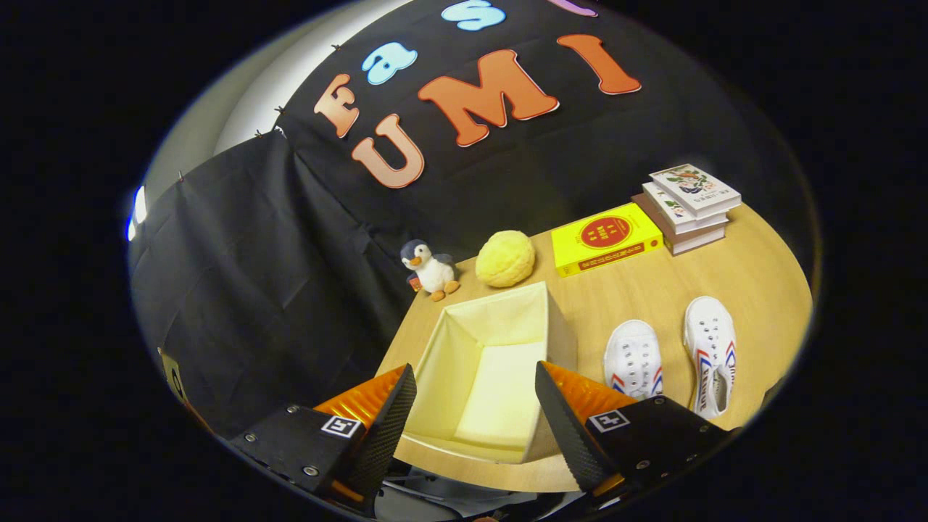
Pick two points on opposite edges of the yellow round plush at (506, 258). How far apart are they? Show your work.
Physical size ≈ 14.6 cm
Edges: (477, 258), (534, 258)
Apparent size = 534 − 477 = 57 px
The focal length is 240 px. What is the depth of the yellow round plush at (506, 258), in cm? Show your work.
Depth = focal length × physical size ÷ apparent size = 240 × 14.6 ÷ 57 = 61.5 cm
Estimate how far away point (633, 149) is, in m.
0.506
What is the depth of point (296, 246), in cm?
80.7
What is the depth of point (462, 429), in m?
0.341
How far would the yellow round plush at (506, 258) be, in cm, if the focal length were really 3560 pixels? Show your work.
Depth = focal length × physical size ÷ apparent size = 3560 × 14.6 ÷ 57 = 911.9 cm
